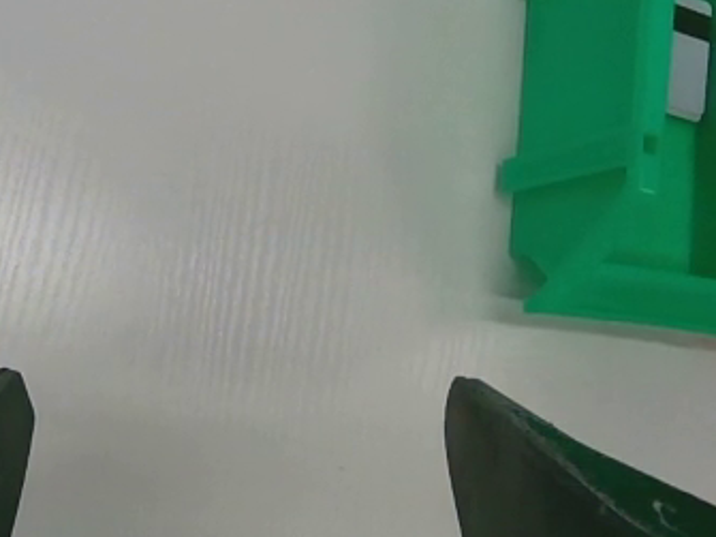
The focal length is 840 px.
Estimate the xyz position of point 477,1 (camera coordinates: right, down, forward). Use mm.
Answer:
(50, -113, 365)

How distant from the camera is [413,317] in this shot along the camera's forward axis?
0.34 m

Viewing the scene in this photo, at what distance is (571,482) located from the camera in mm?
95

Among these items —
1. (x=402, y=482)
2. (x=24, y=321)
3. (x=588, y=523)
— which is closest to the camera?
(x=588, y=523)

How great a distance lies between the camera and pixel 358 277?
0.33m

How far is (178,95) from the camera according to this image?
0.30m

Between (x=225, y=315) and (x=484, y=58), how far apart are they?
15.9cm

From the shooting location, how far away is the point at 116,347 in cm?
28.2

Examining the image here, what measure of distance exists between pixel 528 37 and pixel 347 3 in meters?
0.09

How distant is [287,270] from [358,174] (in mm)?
49

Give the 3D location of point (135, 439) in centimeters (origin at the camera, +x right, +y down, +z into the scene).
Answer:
(-7.7, 6.0, 28.3)

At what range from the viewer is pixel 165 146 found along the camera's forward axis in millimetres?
296

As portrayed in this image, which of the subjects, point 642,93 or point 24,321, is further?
point 642,93

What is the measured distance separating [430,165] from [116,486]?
0.18 m

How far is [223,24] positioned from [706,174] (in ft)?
0.79

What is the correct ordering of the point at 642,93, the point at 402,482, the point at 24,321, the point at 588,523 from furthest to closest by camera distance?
1. the point at 402,482
2. the point at 642,93
3. the point at 24,321
4. the point at 588,523

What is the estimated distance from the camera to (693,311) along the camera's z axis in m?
0.36

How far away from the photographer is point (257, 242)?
0.31 metres

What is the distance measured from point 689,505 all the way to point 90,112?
0.24 metres

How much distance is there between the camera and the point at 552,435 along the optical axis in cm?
11.3

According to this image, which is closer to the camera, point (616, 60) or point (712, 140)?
point (616, 60)

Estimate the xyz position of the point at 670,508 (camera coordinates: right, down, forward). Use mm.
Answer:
(32, 25, 90)

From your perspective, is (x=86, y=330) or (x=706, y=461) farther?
(x=706, y=461)
